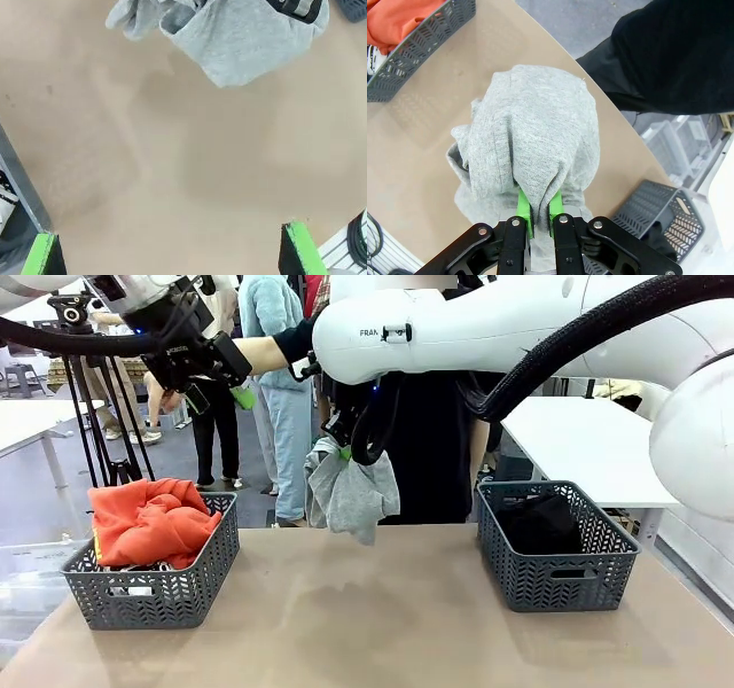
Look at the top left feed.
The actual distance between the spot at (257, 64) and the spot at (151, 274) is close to 12.9 inches.
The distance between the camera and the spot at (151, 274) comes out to 21.2 inches.
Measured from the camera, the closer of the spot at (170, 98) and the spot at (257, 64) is the spot at (257, 64).
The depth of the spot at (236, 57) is 14.2 inches.
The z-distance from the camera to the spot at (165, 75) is 21.8 inches.
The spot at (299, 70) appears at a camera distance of 23.5 inches.
